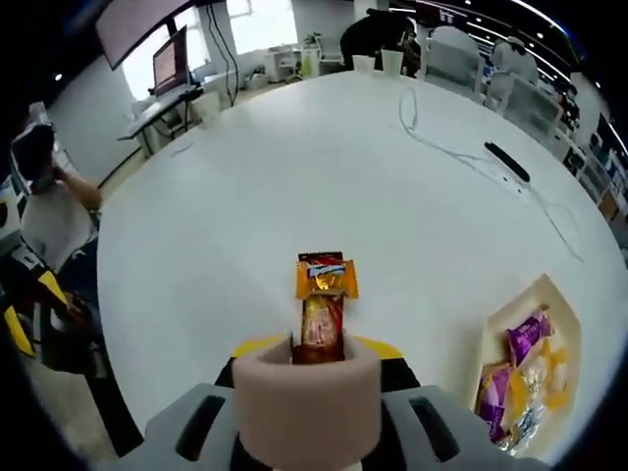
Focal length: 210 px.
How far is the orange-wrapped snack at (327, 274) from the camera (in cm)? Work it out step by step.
True size ≈ 3.8 cm
Endpoints: (297, 276), (355, 274)
Size in pixels = √((355 - 297)² + (276 - 274)²) = 58 px
Depth = focal length · true size / size in pixels = 210 · 3.8 / 58 = 13.8 cm
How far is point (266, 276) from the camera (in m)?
0.18
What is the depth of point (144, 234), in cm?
22.9
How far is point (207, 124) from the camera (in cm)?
41.6
